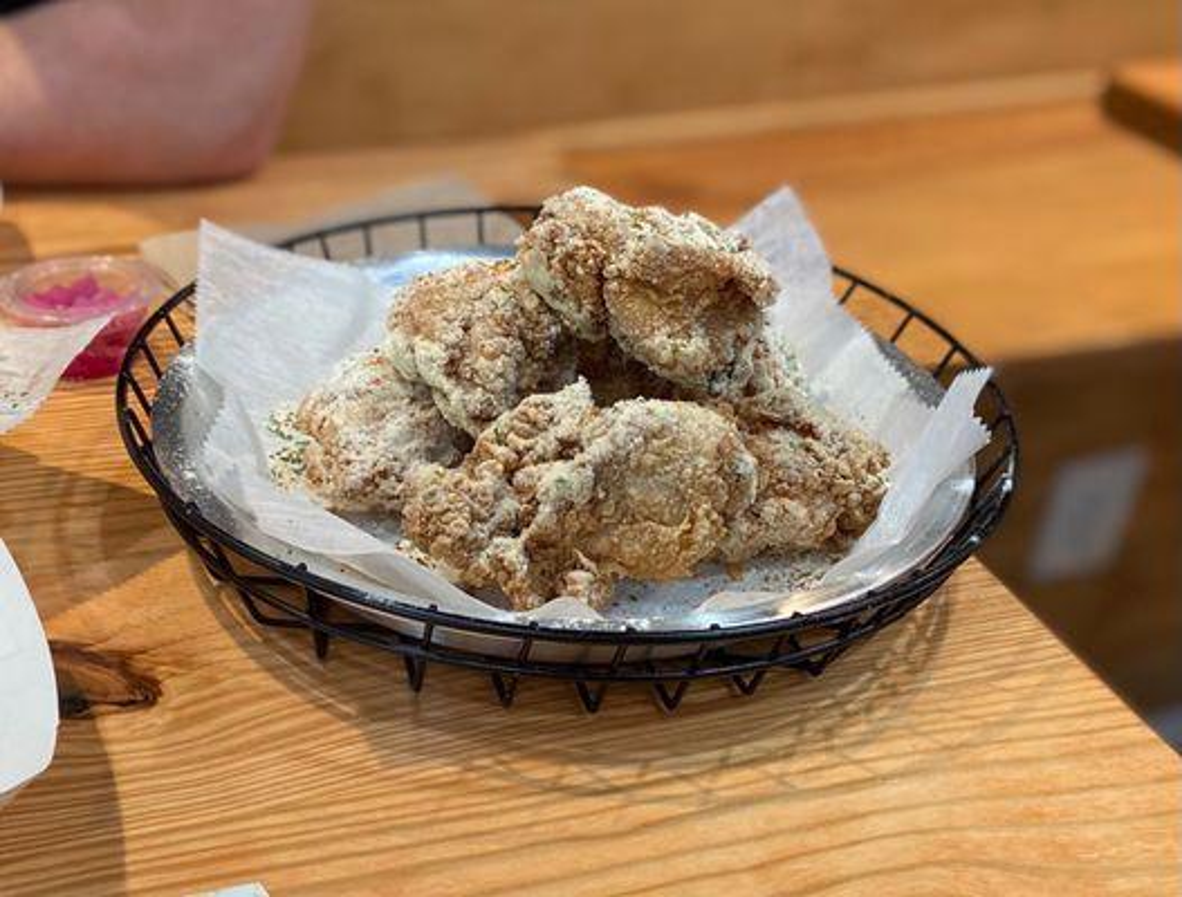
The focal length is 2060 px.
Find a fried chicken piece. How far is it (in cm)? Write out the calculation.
Position in the image: (584, 498)
Endpoints: (404, 530), (754, 467)
Apparent size = sqrt((754 - 404)**2 + (530 - 467)**2) = 356 px
Actual size ~ 9.1 cm
Depth = focal length * actual size / apparent size = 2060 * 9.1 / 356 = 52.7 cm
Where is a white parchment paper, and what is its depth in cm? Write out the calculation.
Position in the image: (346, 317)
Endpoints: (198, 364), (965, 465)
Apparent size = sqrt((965 - 198)**2 + (465 - 364)**2) = 774 px
Actual size ~ 22.9 cm
Depth = focal length * actual size / apparent size = 2060 * 22.9 / 774 = 60.9 cm
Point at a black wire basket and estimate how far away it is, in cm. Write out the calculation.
Position in the image: (546, 644)
Endpoints: (149, 483), (970, 550)
Apparent size = sqrt((970 - 149)**2 + (550 - 483)**2) = 824 px
Actual size ~ 21.3 cm
Depth = focal length * actual size / apparent size = 2060 * 21.3 / 824 = 53.2 cm
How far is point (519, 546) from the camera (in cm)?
52.0
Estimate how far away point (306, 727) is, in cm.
51.7
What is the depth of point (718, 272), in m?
0.552
